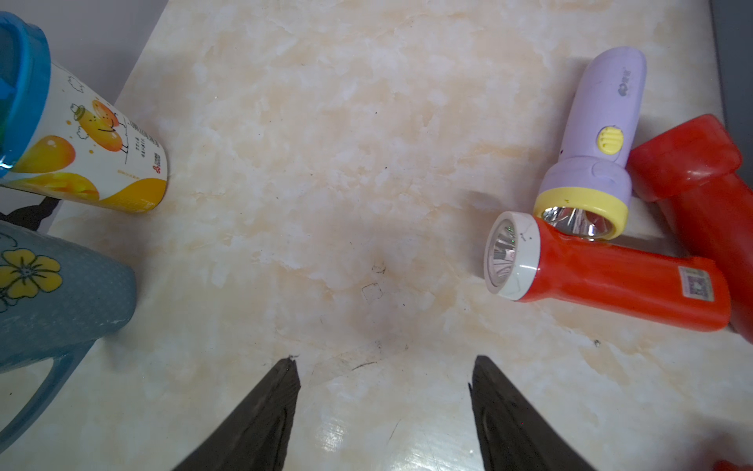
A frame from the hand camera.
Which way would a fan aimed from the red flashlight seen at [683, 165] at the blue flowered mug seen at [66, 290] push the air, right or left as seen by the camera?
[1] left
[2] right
[1] left

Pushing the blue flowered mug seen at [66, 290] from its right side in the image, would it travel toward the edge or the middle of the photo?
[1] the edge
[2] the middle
[1] the edge

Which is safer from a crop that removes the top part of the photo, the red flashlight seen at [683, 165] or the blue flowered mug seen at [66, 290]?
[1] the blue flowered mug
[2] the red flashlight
[1] the blue flowered mug

